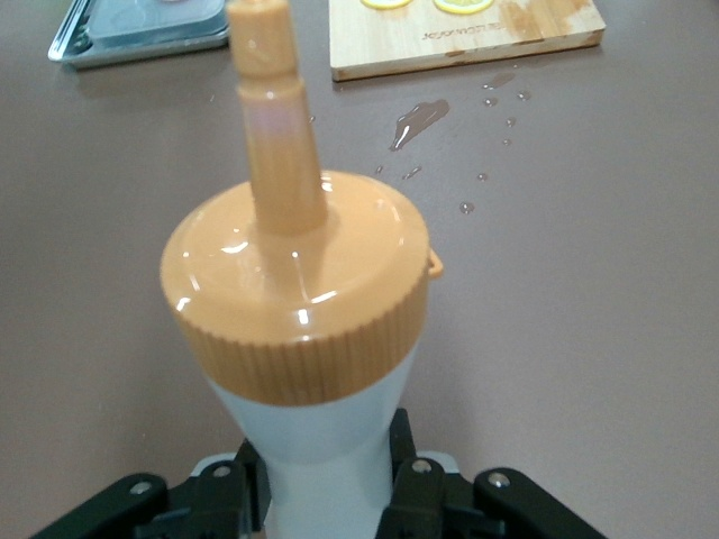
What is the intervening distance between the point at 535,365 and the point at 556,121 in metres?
0.204

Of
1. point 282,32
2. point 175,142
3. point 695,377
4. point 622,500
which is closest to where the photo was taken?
point 282,32

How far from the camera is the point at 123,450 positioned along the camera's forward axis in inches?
10.30

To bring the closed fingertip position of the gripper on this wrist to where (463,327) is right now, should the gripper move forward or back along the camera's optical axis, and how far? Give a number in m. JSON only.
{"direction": "forward", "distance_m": 0.109}

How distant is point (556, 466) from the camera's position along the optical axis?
0.228 m

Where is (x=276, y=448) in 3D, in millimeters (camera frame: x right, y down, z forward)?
(-18, 37, 90)

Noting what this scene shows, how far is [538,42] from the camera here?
1.232 ft

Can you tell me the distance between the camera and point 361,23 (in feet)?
1.363

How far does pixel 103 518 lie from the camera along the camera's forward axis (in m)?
0.096

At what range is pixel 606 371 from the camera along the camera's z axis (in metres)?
0.249

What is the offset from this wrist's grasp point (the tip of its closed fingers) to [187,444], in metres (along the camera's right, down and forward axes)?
(-0.094, 0.044, 0.095)

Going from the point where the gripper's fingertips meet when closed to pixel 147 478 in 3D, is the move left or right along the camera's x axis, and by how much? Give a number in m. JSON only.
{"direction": "left", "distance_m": 0.044}

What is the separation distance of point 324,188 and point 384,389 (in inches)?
1.54

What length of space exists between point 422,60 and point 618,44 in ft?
0.566

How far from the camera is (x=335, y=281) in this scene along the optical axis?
0.227ft

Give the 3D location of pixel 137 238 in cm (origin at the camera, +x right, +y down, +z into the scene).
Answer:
(-17.8, -2.6, 34.2)

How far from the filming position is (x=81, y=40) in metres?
0.454

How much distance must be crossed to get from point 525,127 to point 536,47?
0.091 metres

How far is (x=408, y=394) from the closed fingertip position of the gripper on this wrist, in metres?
0.101

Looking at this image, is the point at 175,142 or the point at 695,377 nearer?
the point at 695,377

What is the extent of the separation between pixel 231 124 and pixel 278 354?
37.4 centimetres

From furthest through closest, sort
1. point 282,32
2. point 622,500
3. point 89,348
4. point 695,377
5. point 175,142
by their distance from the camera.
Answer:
1. point 175,142
2. point 89,348
3. point 695,377
4. point 622,500
5. point 282,32

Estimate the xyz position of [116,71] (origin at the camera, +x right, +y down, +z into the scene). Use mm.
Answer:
(-260, -212, 456)

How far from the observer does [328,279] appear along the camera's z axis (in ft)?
0.228

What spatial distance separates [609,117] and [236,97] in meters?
0.326

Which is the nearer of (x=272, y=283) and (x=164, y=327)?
(x=272, y=283)

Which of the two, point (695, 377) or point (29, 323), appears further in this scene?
point (29, 323)
